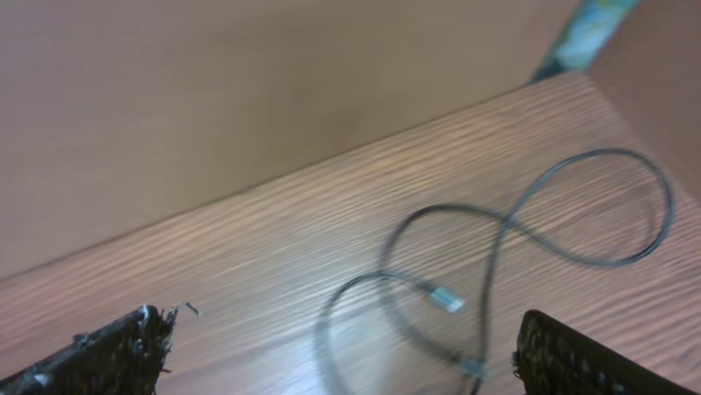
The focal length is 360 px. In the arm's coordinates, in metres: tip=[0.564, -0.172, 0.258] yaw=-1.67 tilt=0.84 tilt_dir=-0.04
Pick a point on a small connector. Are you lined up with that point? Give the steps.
Small connector: pixel (441, 296)
Spot straight below the gripper: (365, 343)
Gap right in the picture ≈ 0.075 m
Gap up in the picture ≈ 0.042 m
Picture right, in the arm's axes = (cos(yaw), sin(yaw)) = (cos(-1.67), sin(-1.67)) = (-0.099, -0.995)
Picture up, in the arm's axes = (-sin(yaw), cos(yaw)) = (0.995, -0.099)
Move = gap right * picture right + gap up * picture up = 0.075 * (-0.099, -0.995) + 0.042 * (0.995, -0.099) = (0.034, -0.079) m
Goal = tip + move = (0.564, -0.172) + (0.034, -0.079) = (0.598, -0.251) m
Length of the move = sqrt(0.034^2 + (-0.079)^2) = 0.086 m
Lined up (within 0.02 m)? 0.086 >= 0.02, so no
